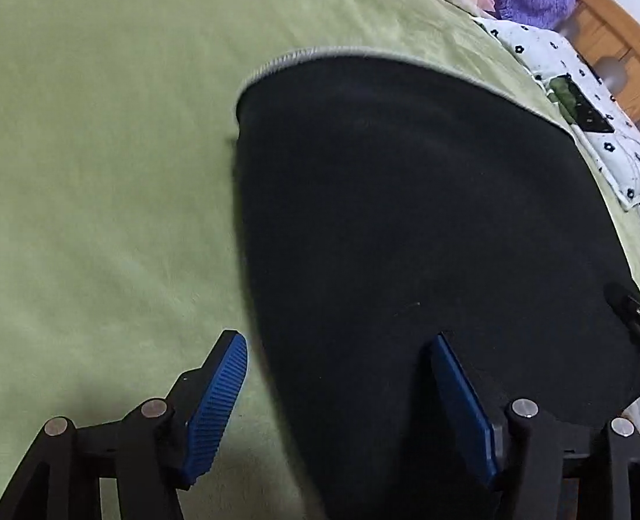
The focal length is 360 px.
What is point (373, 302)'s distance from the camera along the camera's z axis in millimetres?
130

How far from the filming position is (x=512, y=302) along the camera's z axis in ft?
0.480

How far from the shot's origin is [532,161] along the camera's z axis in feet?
0.631

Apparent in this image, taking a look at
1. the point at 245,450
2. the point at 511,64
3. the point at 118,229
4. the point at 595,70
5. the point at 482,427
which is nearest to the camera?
the point at 482,427

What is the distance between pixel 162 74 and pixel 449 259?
227 mm

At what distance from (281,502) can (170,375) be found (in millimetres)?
73

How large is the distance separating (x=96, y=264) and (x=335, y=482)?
138mm

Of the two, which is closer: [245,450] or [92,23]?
[245,450]

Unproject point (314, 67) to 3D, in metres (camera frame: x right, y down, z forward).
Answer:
(-0.004, -0.107, 0.181)

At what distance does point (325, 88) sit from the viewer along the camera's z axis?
0.571 feet

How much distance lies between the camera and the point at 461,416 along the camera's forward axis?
7.8cm

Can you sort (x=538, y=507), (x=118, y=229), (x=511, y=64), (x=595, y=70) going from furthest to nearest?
(x=595, y=70), (x=511, y=64), (x=118, y=229), (x=538, y=507)

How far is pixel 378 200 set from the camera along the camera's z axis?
0.488 feet

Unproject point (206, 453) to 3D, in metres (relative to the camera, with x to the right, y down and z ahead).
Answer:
(-0.026, 0.045, 0.071)

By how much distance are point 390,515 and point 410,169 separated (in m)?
0.143

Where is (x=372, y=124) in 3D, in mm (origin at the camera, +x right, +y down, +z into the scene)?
(25, -66, 166)

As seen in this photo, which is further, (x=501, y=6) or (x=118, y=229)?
(x=501, y=6)

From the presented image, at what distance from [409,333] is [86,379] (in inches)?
5.21

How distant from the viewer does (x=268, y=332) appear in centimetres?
14.6

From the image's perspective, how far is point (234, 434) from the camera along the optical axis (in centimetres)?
13.8

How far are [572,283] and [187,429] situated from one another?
19.7cm

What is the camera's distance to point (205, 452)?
71 millimetres

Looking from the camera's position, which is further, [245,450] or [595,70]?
[595,70]
